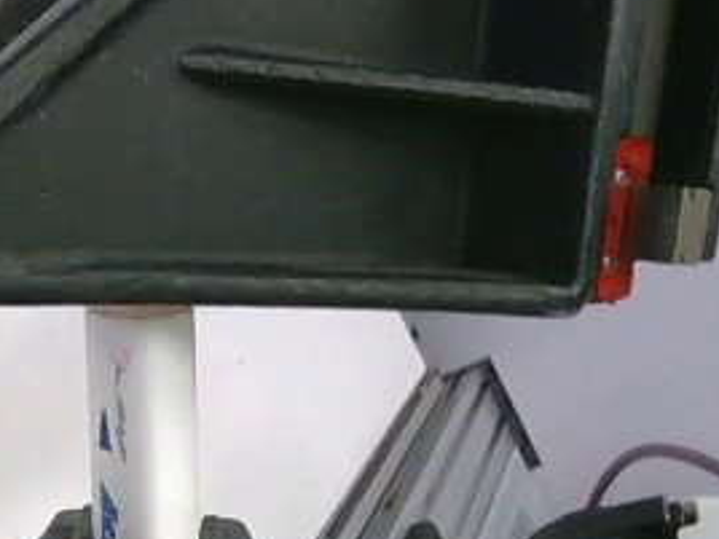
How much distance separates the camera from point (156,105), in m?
about 0.106 meters
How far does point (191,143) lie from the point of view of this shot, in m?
about 0.109 meters
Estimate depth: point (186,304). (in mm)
about 110 millimeters
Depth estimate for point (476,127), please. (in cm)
about 13.1 centimeters
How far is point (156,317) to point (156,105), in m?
about 0.022 meters
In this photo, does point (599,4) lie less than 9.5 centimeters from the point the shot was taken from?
no
